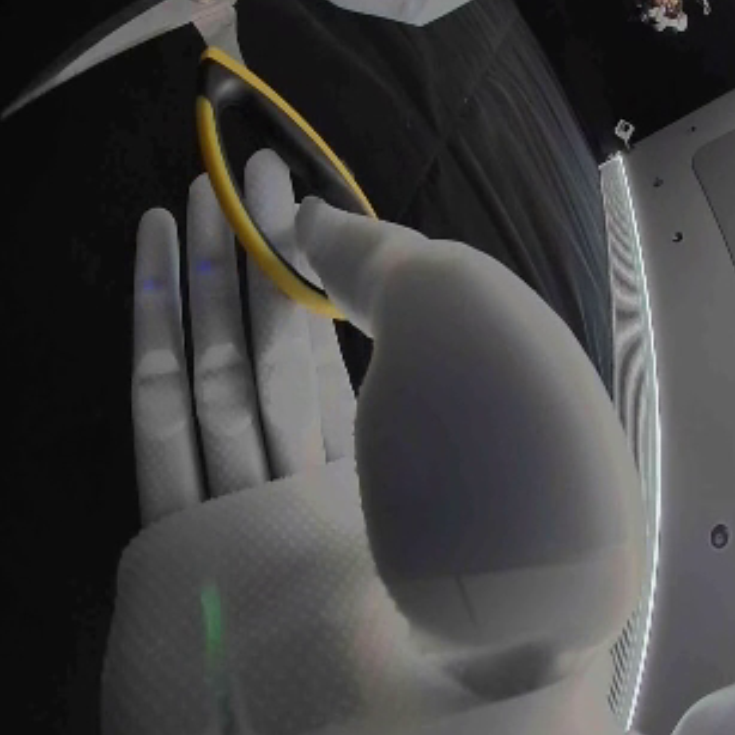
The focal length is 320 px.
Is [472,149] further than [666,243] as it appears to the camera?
No

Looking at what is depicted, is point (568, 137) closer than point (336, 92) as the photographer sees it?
No

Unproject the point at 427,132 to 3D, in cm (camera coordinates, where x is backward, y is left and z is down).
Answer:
(-65.1, -13.8, -43.3)

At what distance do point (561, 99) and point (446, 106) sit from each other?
165.7 centimetres

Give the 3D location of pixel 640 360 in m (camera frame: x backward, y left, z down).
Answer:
(-1.265, -1.362, 0.021)

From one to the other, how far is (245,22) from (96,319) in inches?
18.46

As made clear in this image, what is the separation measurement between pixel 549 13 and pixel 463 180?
199.0 centimetres

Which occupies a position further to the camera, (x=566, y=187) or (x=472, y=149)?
(x=566, y=187)

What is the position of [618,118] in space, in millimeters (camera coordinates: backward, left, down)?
(-1652, -1916, -1444)

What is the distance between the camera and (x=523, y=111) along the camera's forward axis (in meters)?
1.064

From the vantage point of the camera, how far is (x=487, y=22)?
3.320 ft

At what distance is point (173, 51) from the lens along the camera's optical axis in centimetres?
33.9

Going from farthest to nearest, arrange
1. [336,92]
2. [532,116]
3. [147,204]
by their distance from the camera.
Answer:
1. [532,116]
2. [336,92]
3. [147,204]

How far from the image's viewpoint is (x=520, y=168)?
3.131 ft

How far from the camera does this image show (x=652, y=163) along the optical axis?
1516 mm

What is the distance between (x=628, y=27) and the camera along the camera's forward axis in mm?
1201

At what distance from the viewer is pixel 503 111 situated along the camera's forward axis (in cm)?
94.2

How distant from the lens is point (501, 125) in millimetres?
910

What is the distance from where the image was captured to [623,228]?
1.606m

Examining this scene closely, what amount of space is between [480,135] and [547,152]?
0.654m

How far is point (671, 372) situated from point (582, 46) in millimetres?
1878

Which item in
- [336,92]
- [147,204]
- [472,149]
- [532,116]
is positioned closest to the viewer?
[147,204]

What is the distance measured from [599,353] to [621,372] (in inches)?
9.02
